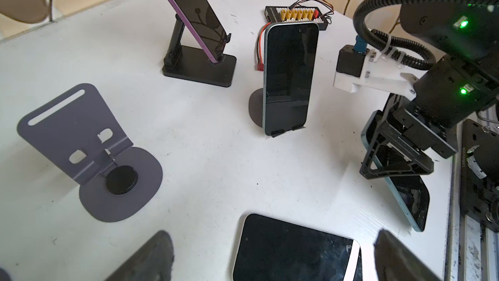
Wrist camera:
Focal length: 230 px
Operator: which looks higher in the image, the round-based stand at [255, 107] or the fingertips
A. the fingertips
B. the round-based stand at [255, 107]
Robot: B. the round-based stand at [255, 107]
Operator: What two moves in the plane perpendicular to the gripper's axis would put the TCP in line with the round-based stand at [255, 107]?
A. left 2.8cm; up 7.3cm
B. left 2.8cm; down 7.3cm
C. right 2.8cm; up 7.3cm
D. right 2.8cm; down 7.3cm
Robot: B. left 2.8cm; down 7.3cm
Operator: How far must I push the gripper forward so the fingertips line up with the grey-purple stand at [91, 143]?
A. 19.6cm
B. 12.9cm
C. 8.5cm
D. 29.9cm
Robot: B. 12.9cm
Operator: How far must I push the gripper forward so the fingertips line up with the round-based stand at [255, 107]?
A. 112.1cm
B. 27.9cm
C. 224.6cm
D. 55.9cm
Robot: B. 27.9cm
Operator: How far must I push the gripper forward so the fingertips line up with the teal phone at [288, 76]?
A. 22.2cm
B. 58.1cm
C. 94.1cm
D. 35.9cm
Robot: A. 22.2cm
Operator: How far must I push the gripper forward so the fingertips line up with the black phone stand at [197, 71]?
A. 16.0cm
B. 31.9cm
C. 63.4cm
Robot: B. 31.9cm
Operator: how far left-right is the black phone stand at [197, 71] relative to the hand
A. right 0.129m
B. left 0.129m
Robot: B. left 0.129m
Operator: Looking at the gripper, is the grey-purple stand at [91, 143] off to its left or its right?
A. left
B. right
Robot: A. left
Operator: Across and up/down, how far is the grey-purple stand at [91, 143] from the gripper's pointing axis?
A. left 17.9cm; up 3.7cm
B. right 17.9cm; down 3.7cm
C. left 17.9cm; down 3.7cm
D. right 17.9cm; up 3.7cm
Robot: C. left 17.9cm; down 3.7cm
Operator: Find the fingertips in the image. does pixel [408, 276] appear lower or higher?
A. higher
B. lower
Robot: B. lower
